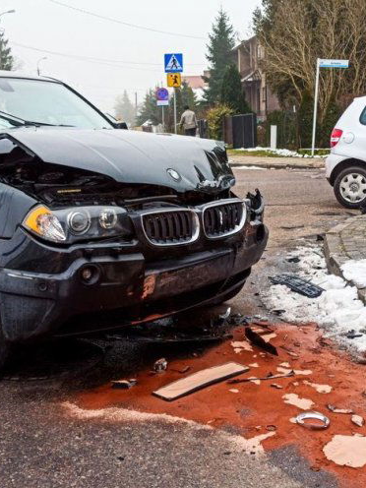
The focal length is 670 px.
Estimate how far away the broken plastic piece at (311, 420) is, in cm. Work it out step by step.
Opposite edges: (292, 420), (330, 420)
Real size ≈ 17.7 cm
Size in the image = 330 - 292 = 38 px
Depth = focal length · real size / size in the image = 670 · 17.7 / 38 = 312.1 cm
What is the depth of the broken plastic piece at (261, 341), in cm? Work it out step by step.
Opposite edges: (244, 330), (277, 355)
Real size ≈ 26.2 cm
Size in the image = √((277 - 244)² + (355 - 330)²) = 41 px
Depth = focal length · real size / size in the image = 670 · 26.2 / 41 = 428.1 cm
